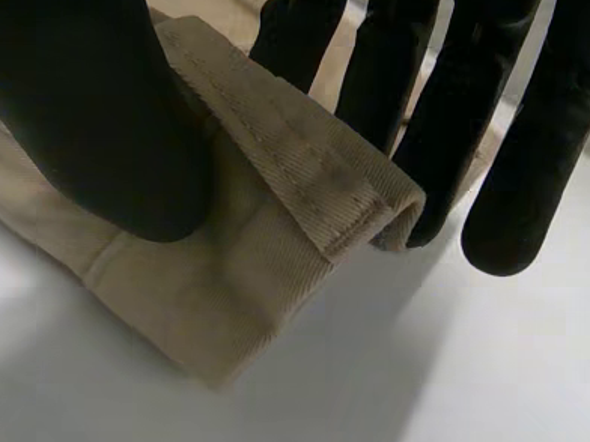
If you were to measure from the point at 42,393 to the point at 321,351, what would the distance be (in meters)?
0.127

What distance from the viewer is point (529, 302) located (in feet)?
1.238

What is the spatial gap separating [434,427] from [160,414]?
0.135 meters

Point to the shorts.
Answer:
(218, 280)

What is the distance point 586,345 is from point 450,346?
0.113 metres

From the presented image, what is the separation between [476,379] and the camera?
31.8cm

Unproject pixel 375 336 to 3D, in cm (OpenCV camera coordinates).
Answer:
(4.3, 6.1, 31.0)

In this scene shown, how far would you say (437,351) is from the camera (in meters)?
0.320

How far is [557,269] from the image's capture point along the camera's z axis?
16.26 inches

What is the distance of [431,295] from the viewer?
346mm

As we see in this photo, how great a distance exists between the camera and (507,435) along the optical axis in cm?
30.2

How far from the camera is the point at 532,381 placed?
0.333 m

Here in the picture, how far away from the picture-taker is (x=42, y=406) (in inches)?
8.88

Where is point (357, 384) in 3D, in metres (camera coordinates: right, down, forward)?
(0.031, 0.080, 0.286)
